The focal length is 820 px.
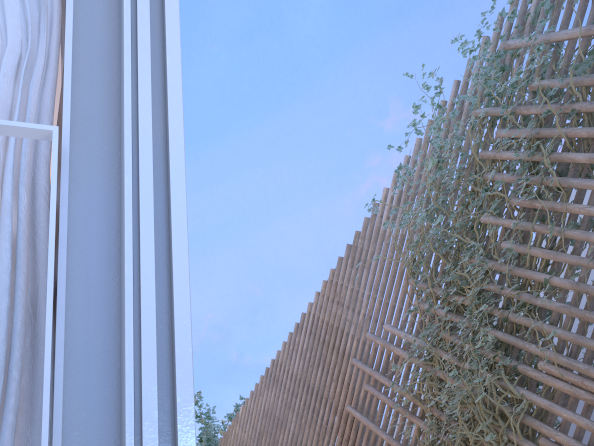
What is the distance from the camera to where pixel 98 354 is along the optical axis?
1021 mm

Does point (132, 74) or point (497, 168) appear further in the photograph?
point (497, 168)

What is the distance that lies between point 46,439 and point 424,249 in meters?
3.25

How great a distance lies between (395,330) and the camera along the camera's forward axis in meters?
4.05

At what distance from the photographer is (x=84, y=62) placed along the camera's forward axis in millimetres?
1336

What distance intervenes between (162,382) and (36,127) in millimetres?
358

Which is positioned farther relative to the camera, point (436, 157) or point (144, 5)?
point (436, 157)

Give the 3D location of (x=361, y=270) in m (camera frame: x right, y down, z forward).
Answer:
(0.35, 0.26, 4.72)

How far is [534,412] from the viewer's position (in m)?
2.96

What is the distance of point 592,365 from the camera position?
116 inches

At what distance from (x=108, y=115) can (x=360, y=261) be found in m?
3.52

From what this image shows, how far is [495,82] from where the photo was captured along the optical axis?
12.3 ft

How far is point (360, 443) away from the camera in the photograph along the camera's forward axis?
4.29 meters

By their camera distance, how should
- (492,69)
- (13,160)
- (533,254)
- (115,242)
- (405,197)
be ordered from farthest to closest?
(405,197)
(492,69)
(533,254)
(13,160)
(115,242)

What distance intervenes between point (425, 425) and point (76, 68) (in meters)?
2.65

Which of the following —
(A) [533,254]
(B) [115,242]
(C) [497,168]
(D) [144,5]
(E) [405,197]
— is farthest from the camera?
(E) [405,197]

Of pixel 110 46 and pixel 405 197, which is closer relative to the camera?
pixel 110 46

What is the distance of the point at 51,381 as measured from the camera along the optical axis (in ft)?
3.46

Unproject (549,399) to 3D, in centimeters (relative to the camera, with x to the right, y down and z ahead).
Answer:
(90, 61, 298)

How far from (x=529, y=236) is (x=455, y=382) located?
0.60 metres

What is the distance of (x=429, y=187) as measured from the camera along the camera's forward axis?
13.3 ft

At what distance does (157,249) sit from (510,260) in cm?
251

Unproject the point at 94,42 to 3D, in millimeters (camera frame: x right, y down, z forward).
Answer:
(-303, -252, 1368)
